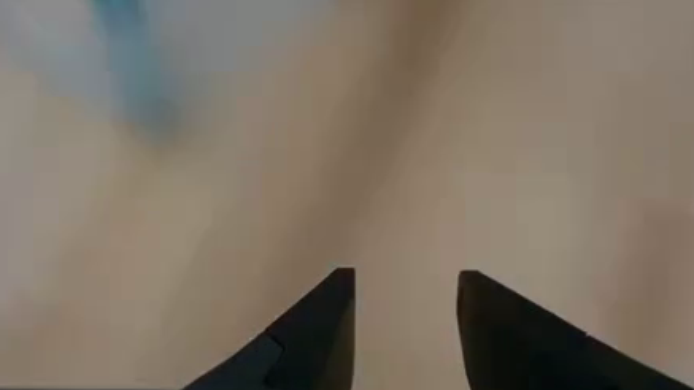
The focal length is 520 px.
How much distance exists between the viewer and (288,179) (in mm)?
225

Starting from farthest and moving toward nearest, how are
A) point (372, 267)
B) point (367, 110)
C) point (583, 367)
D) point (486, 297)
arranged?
point (367, 110)
point (372, 267)
point (486, 297)
point (583, 367)

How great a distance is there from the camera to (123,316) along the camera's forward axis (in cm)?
20.9

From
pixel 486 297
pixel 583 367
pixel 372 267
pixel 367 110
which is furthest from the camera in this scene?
pixel 367 110

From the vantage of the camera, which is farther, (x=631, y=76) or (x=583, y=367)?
(x=631, y=76)

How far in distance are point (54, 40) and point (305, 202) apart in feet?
0.480

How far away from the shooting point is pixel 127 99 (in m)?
0.239

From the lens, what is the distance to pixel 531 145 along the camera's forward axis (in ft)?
0.741

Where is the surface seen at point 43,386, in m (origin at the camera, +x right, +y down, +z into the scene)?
(-0.119, 0.075, 0.202)

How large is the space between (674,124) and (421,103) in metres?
0.115

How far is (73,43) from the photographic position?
24.9cm

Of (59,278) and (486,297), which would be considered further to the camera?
(59,278)

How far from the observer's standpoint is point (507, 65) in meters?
0.239

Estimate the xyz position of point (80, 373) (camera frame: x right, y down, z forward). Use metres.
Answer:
(-0.105, 0.070, 0.203)

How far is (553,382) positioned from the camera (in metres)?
0.063

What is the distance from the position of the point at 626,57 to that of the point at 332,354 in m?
0.230

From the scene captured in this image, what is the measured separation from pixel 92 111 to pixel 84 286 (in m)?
0.080

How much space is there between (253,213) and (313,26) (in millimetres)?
96

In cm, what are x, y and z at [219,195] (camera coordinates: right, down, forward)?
(-5.4, 0.0, 22.4)

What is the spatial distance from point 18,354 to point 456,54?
0.226m

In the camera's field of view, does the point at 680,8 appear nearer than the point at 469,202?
No

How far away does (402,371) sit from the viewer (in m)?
0.199

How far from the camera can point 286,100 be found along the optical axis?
23.6cm
